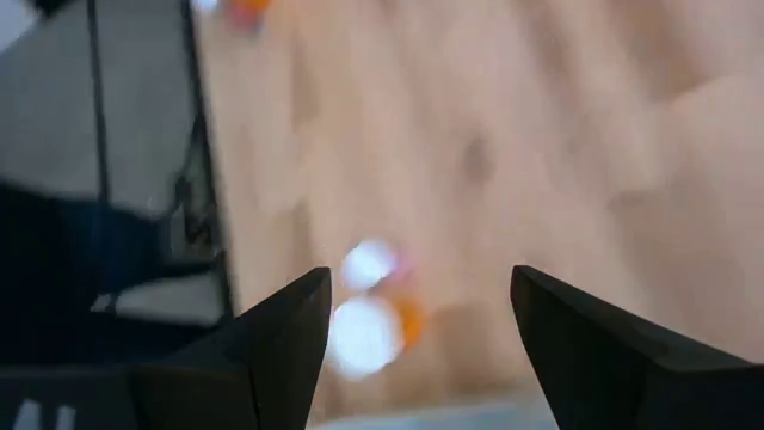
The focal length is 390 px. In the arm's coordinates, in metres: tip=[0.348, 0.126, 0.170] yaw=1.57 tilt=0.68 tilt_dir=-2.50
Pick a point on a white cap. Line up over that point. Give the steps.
White cap: at (364, 345)
Spot straight below the gripper: (517, 280)
Gap right in the image ~ -0.081 m
Gap up in the image ~ -0.039 m
Image right, in the arm's axes = (cos(yaw), sin(yaw)) = (cos(1.57), sin(1.57)) = (0.001, 1.000)
Image up, in the arm's axes = (-sin(yaw), cos(yaw)) = (-1.000, 0.001)
Move = gap right * image right + gap up * image up = -0.081 * (0.001, 1.000) + (-0.039) * (-1.000, 0.001) = (0.039, -0.081) m
New position = tip + move = (0.348, 0.126) + (0.039, -0.081) = (0.387, 0.045) m
Length of the move = sqrt(0.039**2 + (-0.081)**2) = 0.090 m
Lined up already (within 0.02 m)? 0.090 >= 0.02, so no
